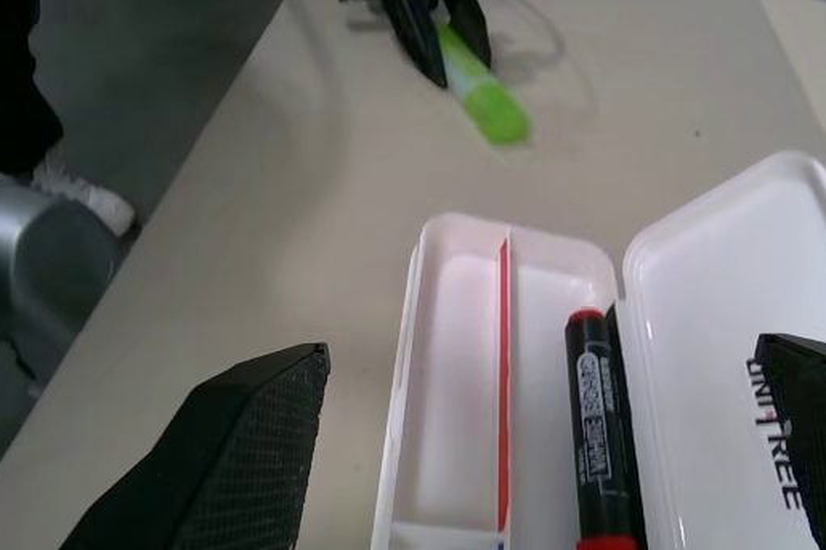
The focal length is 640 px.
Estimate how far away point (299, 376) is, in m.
0.09
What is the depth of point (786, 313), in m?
0.23
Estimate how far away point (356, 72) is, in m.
0.35
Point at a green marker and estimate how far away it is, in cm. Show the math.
Pixel: (498, 114)
Edges: (459, 101), (490, 75)
Size in the image = √((490 - 459)² + (101 - 75)²) = 40 px
Actual size ≈ 2.2 cm
Distance = focal length · actual size / size in the image = 640 · 2.2 / 40 = 35.2 cm
